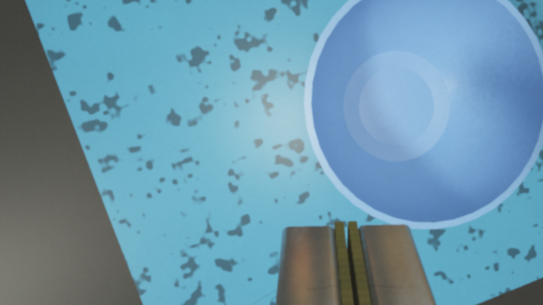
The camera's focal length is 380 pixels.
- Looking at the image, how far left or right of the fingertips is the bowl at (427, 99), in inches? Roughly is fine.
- I'd say 2 in right.
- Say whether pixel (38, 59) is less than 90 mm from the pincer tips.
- No
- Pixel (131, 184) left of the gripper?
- Yes
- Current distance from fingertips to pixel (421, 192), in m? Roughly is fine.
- 0.12 m.
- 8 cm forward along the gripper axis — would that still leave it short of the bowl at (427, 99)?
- Yes
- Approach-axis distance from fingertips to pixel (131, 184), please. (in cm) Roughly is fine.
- 10 cm ahead.
